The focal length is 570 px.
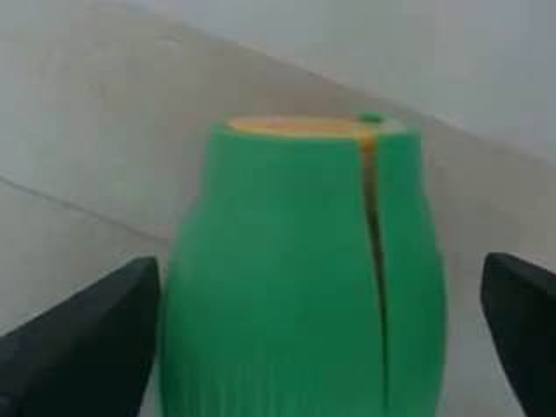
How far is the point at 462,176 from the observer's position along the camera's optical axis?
117 millimetres

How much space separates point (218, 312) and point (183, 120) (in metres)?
0.049

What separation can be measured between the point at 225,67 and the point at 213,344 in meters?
0.058

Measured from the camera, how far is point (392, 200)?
3.23 inches

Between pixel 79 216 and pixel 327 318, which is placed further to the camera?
pixel 79 216

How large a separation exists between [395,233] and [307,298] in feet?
0.052

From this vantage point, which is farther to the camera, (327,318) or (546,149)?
(546,149)

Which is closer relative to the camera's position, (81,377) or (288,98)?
(81,377)

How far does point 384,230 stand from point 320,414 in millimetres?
27

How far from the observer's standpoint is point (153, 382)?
0.409ft

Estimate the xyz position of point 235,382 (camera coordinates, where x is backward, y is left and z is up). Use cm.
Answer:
(-8.2, 0.6, -2.5)

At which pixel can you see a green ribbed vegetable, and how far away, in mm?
(302,298), 79 mm

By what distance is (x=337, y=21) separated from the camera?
11.3 centimetres

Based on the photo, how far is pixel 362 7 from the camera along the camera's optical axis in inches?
4.41

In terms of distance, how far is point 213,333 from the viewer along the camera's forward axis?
3.26 inches

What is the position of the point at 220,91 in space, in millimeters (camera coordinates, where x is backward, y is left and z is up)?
(-116, 12, 24)

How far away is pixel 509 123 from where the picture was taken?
0.115 m

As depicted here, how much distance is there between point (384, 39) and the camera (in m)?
0.113
